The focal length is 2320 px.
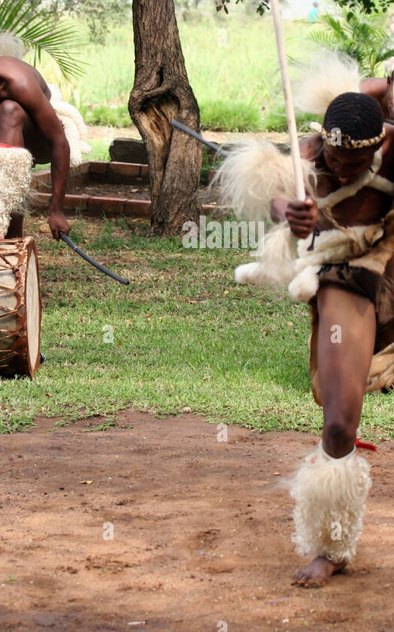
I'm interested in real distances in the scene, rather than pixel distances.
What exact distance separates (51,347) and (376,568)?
25.7 feet

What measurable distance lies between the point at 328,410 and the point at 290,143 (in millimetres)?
892

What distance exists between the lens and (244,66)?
4176cm

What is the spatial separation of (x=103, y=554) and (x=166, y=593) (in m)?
0.72

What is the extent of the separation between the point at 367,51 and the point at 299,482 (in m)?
22.9

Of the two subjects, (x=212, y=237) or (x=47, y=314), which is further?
(x=212, y=237)

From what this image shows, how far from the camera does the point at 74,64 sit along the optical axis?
24.3 meters

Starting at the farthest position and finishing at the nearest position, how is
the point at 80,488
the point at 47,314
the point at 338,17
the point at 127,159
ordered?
the point at 338,17
the point at 127,159
the point at 47,314
the point at 80,488

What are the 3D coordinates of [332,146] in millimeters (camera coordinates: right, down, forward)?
(436, -548, 7459)

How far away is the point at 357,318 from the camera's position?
7703mm

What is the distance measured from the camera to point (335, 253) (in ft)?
25.7

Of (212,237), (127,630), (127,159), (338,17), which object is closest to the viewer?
(127,630)

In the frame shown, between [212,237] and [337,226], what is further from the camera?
[212,237]

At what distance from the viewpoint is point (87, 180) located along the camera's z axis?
2657 centimetres

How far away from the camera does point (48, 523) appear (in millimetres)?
8954

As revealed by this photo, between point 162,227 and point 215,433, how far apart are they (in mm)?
10820

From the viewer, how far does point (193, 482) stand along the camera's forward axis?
10048 millimetres

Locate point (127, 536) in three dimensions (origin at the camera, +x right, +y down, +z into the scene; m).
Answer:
(-0.26, 0.82, 8.69)

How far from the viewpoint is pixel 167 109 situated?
73.2ft

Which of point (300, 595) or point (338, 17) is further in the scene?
point (338, 17)

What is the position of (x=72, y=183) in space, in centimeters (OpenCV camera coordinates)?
(-137, -145, 2545)

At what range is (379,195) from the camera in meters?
8.00

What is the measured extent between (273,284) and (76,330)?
27.4ft
